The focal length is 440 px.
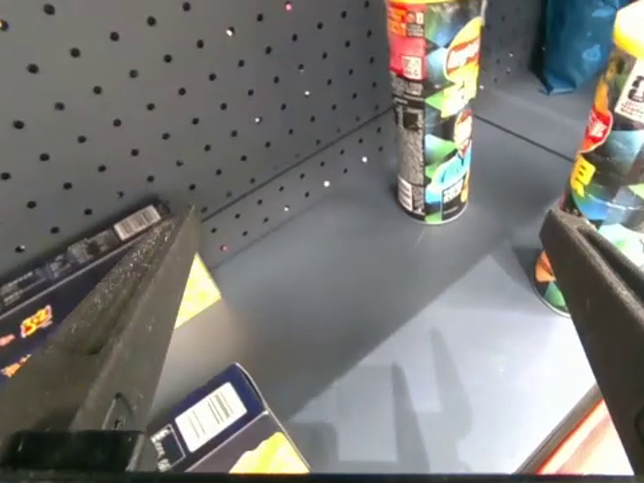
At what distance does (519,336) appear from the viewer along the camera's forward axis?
328 millimetres

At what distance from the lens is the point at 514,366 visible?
0.313 meters

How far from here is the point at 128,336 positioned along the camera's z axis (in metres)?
0.080

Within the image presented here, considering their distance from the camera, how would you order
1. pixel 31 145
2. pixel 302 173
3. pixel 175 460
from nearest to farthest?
pixel 175 460 < pixel 31 145 < pixel 302 173

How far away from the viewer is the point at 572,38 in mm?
472

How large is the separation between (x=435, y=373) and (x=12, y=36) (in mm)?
329

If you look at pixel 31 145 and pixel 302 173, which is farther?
pixel 302 173

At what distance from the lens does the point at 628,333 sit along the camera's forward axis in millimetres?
85

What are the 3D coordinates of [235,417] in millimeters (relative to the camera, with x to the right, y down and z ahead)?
(-40, 83, 207)

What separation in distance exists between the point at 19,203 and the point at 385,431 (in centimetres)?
28.1

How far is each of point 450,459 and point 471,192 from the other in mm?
258

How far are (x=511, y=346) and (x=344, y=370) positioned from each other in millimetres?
126

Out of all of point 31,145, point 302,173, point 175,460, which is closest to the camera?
point 175,460

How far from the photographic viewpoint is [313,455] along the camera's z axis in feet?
0.956

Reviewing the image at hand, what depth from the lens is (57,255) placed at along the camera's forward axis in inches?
12.66

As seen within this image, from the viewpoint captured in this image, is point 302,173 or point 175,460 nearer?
point 175,460

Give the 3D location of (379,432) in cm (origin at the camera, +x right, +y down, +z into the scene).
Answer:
(3.9, 12.9, 29.5)

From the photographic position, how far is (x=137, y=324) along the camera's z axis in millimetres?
84

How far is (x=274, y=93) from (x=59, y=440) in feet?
1.086

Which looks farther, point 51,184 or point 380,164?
point 380,164

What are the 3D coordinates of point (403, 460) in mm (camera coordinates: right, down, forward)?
(53, 142, 281)

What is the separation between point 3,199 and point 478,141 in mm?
441

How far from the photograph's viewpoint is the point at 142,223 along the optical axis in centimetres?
31.7
